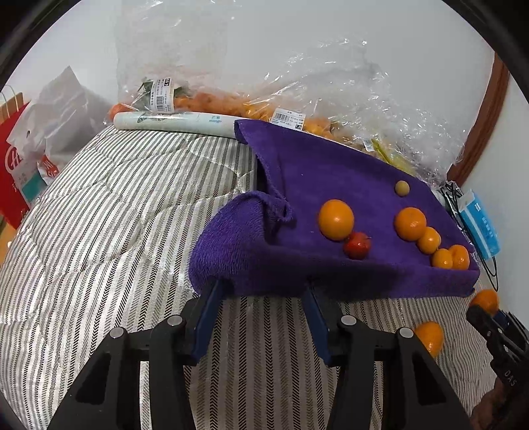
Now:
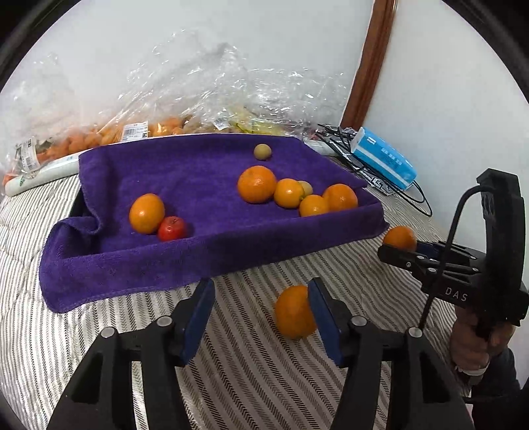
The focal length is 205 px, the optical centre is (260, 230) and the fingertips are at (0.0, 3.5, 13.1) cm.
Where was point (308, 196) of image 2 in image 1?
[442, 249]
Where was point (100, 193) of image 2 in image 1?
[277, 175]
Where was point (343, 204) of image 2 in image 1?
[461, 264]
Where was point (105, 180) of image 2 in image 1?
[277, 161]
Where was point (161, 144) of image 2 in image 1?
[324, 145]
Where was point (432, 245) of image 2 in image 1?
[505, 316]
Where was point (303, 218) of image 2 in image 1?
[440, 269]
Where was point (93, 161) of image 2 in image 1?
[259, 135]
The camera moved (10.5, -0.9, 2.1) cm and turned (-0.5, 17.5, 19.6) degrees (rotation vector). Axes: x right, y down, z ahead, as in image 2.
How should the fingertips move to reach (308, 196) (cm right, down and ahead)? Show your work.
Match in image 1: (442, 249)
Lens distortion: too large to triangulate
Depth ≈ 21.0 cm
Right of the camera ≈ 5.1 cm
Down from the camera ≈ -3.5 cm
Offset = (right, down, depth) - fingertips = (5.1, -3.5, 21.0) - (0.0, 3.5, 13.1) = (5.1, -7.0, 7.9) cm
Between the fingers? no
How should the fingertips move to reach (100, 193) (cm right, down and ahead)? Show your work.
Match in image 1: (277, 175)
Lens distortion: too large to triangulate
Depth ≈ 15.7 cm
Right of the camera ≈ -16.2 cm
Down from the camera ≈ -3.6 cm
Offset = (right, down, depth) - fingertips = (-16.2, -3.6, 15.7) - (0.0, 3.5, 13.1) = (-16.2, -7.1, 2.6) cm
Between the fingers? no
